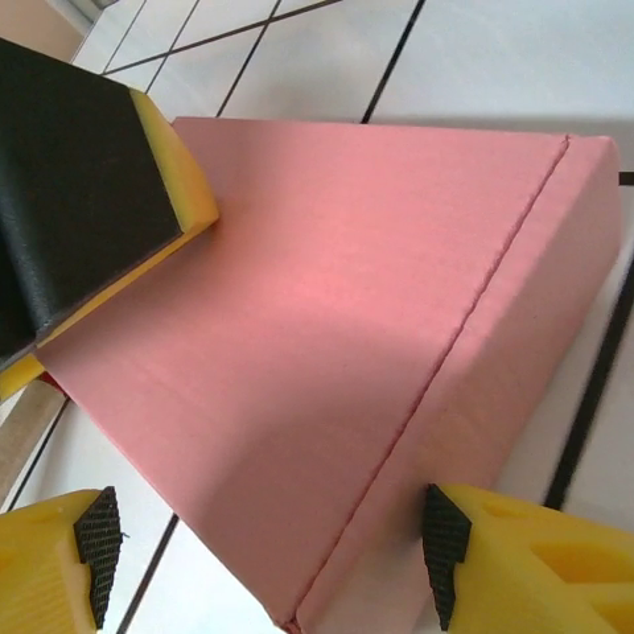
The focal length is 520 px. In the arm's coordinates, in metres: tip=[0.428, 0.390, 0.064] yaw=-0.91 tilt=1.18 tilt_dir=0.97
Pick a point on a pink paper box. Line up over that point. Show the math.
Pink paper box: at (348, 349)
Going straight down, the gripper lands at: (278, 518)
Error right in the picture ~ 0.018 m
Error up in the picture ~ 0.029 m
Picture right, in the arm's axes = (cos(yaw), sin(yaw)) = (cos(-0.91), sin(-0.91)) = (0.614, -0.790)
Picture up, in the arm's axes = (-sin(yaw), cos(yaw)) = (0.790, 0.614)
Move = error right * picture right + error up * picture up = 0.018 * (0.614, -0.790) + 0.029 * (0.790, 0.614) = (0.034, 0.004) m
Target = tip + move = (0.428, 0.390) + (0.034, 0.004) = (0.462, 0.394) m
Length of the move = sqrt(0.034**2 + 0.004**2) = 0.034 m
Lined up already (within 0.02 m)? 0.034 >= 0.02, so no
